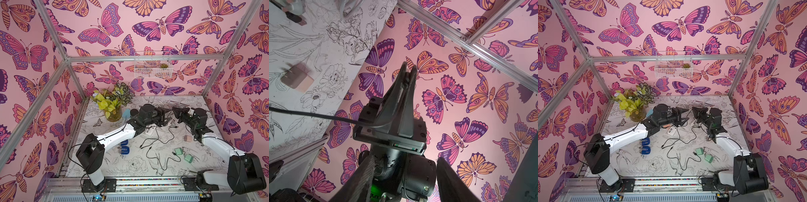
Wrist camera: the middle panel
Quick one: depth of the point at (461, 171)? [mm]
Looks like 581 mm.
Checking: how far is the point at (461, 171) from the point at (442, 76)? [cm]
I get 46.6 cm.
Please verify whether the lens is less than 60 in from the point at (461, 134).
yes
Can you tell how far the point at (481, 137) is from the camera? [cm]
I'd estimate 58.2 cm.
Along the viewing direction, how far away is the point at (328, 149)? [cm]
It's 58.3 cm away.
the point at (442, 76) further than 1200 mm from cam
no
